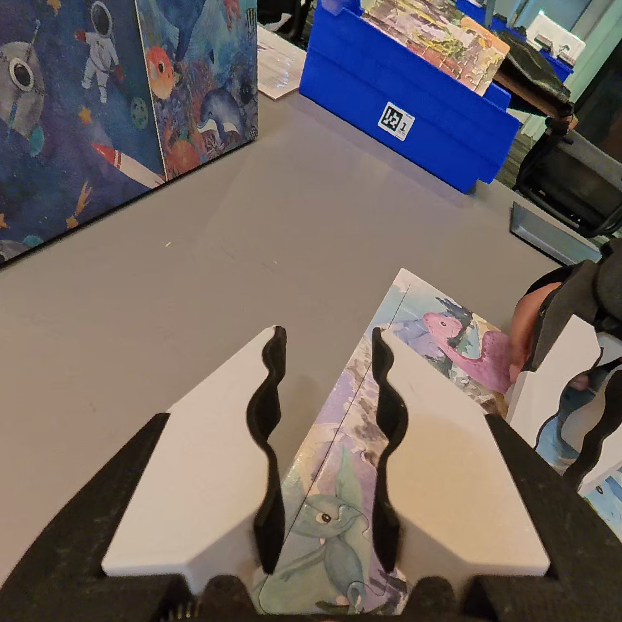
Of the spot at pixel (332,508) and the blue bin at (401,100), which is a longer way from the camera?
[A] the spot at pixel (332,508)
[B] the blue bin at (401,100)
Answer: B
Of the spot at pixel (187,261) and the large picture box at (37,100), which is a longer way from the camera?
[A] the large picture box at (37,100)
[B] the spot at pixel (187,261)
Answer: B
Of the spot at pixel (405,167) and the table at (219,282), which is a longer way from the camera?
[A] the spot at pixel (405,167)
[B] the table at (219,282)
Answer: A
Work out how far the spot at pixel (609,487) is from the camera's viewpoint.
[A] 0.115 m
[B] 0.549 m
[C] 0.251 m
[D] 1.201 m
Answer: C
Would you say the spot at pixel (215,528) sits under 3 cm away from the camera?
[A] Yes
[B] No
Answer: B
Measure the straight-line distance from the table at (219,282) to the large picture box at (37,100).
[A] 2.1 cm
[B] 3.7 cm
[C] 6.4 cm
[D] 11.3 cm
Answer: D
